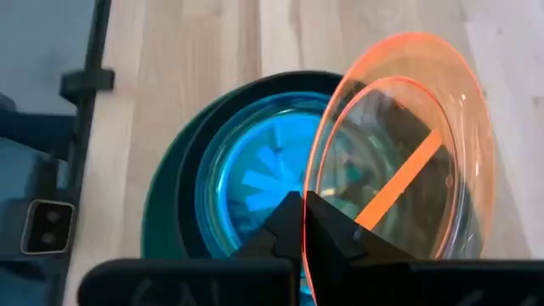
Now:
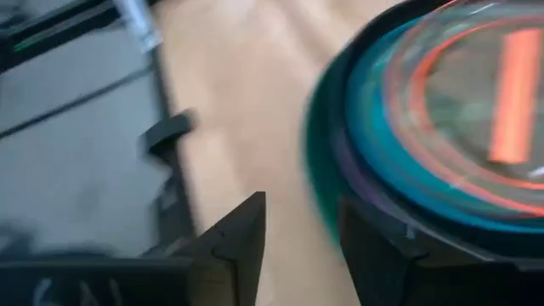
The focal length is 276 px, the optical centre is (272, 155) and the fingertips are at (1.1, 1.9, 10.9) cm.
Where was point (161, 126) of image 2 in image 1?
[80, 75]
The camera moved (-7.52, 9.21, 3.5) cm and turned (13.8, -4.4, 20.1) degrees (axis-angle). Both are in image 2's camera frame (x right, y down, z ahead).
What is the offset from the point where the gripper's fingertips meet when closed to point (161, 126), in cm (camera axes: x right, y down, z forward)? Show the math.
Match in image 1: (80, 75)
Lens distortion: small
Corrected for the turn = (80, 75) rotated by (-13.8, 4.4, -20.1) degrees = (108, 207)
Disparity in y = 207 - 126 = 81 px
Pixels from centre = 207 - 155 = 52 px
Depth = (focal length · move down - pixels from centre · move ahead) / disparity = (276 · 9.21 - 52 · 3.5) / 81 = (2541.96 - 182) / 81 = 2359.96 / 81 = 29.1 cm
Right of the camera = (x - centre x) · depth / focal length = (161 - 272) · 29.1 / 276 = -11.7 cm
Down from the camera = (y - centre y) · depth / focal length = (126 - 155) · 29.1 / 276 = -3.1 cm
Offset = (right, down, depth) - fingertips = (-11.7, -3.1, 29.1) - (1.1, 1.9, 10.9) = (-12.8, -5.0, 18.2) cm
Between the fingers? no
